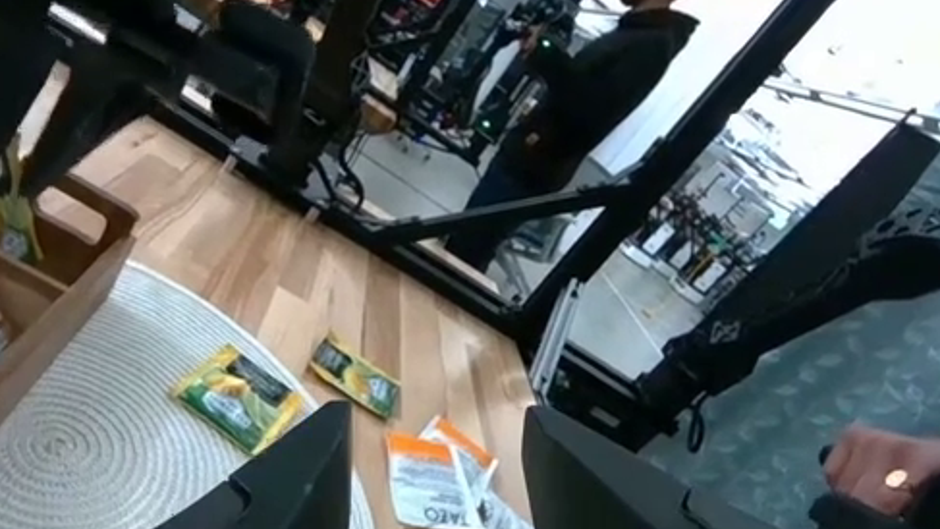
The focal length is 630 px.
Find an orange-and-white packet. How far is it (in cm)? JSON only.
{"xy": [477, 464], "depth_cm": 50.7}
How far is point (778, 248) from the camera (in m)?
2.25
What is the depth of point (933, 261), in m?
0.56
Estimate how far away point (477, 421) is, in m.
0.58
